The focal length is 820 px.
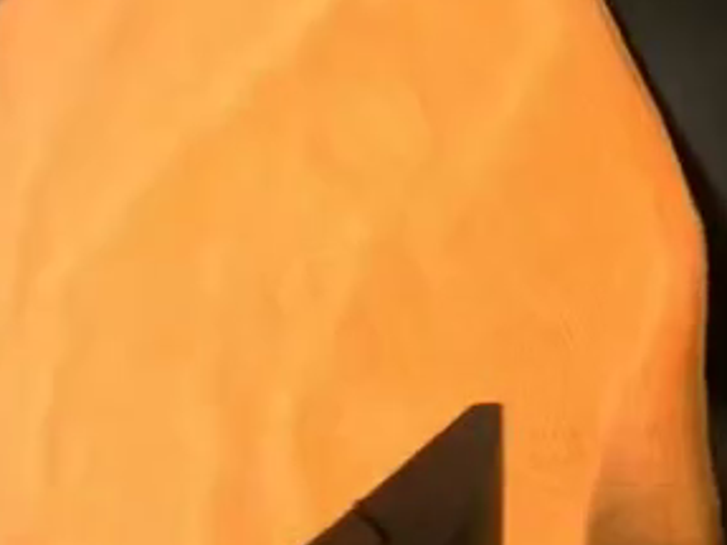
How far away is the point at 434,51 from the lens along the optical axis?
0.16 metres

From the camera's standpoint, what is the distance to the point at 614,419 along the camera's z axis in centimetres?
11.5

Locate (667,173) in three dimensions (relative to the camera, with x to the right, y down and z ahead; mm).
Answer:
(46, -15, 120)

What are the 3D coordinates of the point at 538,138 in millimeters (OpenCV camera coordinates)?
(30, -23, 139)

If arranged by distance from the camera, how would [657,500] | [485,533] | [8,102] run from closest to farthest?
[485,533], [657,500], [8,102]

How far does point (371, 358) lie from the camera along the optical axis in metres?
0.15

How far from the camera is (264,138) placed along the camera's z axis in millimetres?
193

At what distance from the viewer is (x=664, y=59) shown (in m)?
0.12

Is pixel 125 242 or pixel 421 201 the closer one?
pixel 421 201

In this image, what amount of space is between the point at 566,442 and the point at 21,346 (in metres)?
0.18

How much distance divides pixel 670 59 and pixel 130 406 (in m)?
0.14

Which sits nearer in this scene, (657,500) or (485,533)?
(485,533)

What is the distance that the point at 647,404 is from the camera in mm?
112

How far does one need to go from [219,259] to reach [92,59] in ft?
0.33

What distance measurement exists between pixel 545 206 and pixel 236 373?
7.9 centimetres

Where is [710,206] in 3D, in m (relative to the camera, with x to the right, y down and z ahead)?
(0.051, -0.010, 0.113)

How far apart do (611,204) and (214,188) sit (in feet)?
0.35

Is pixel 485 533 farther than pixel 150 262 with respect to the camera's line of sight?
No

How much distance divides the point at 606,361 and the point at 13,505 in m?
0.17

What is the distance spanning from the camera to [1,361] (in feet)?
0.84

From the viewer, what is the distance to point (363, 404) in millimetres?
152

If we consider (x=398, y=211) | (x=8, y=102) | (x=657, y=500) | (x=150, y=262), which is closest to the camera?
(x=657, y=500)

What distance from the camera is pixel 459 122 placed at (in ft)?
0.50
